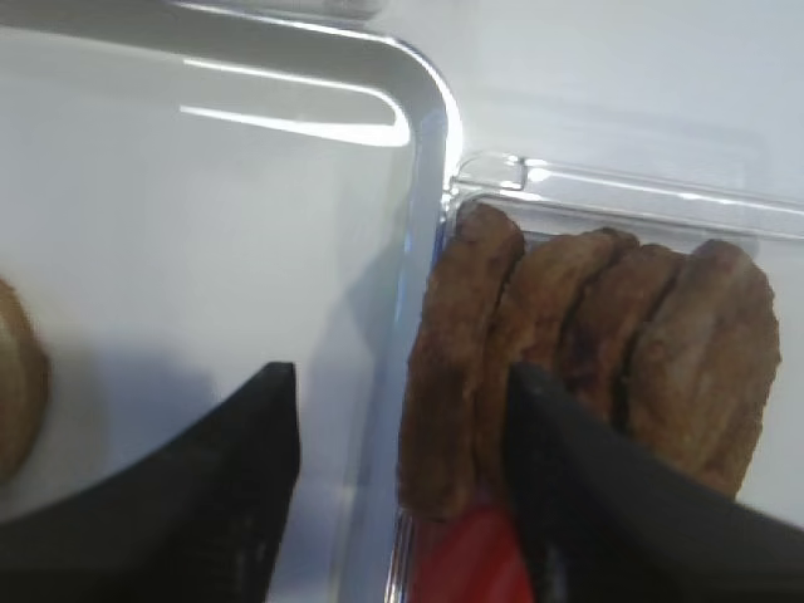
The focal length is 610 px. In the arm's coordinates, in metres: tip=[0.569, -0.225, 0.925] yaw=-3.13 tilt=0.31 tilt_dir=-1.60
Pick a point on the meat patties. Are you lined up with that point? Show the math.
Meat patties: at (584, 358)
Spot straight below the gripper: (401, 390)
Gap right in the image ≈ 0.049 m
Gap up in the image ≈ 0.003 m
Image right, in the arm's axes = (cos(yaw), sin(yaw)) = (cos(-3.13), sin(-3.13)) = (-1.000, -0.012)
Image up, in the arm's axes = (-sin(yaw), cos(yaw)) = (0.012, -1.000)
Move = gap right · image right + gap up · image up = 0.049 · (-1.000, -0.012) + 0.003 · (0.012, -1.000) = (-0.049, -0.004) m
Goal = tip + move = (0.569, -0.225) + (-0.049, -0.004) = (0.520, -0.229) m
Length of the move = √((-0.049)² + (-0.004)²) = 0.049 m
Lined up (within 0.02 m)? 0.049 ≥ 0.02, so no
